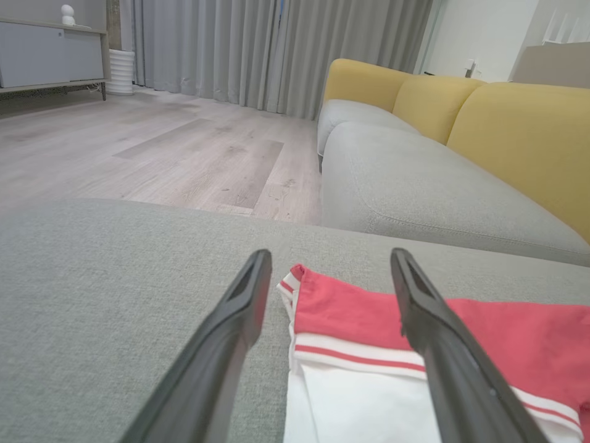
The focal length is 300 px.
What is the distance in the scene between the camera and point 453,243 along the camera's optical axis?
54.0 cm

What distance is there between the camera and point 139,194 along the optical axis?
1.20m

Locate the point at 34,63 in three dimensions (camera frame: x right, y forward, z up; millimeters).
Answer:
(-1481, 1831, 900)

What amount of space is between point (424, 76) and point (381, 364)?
2405 millimetres

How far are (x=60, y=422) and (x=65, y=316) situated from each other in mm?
77

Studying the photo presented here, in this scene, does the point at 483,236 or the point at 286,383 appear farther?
the point at 483,236

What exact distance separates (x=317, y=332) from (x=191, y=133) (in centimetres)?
214.6

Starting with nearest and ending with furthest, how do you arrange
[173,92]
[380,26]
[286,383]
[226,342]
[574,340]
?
1. [226,342]
2. [286,383]
3. [574,340]
4. [380,26]
5. [173,92]

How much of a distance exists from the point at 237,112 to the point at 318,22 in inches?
48.82

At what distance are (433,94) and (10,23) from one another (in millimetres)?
2294

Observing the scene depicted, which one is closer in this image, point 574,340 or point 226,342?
point 226,342

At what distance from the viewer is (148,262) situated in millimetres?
266

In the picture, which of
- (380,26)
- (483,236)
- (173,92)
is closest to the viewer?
(483,236)

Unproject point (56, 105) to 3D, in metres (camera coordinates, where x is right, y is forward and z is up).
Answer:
(-1.593, 2.163, 0.773)

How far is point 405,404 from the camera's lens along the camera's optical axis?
15.2 centimetres

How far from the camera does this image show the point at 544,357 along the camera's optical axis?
7.10 inches

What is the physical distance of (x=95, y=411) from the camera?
5.99 inches

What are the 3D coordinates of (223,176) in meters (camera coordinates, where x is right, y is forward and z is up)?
(-0.342, 1.504, 0.216)

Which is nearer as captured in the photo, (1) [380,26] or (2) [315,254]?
(2) [315,254]

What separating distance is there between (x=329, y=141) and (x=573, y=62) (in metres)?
1.08

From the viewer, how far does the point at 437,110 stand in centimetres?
164.0

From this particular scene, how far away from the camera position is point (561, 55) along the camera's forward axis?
118.5cm

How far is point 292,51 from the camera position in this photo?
324.3cm
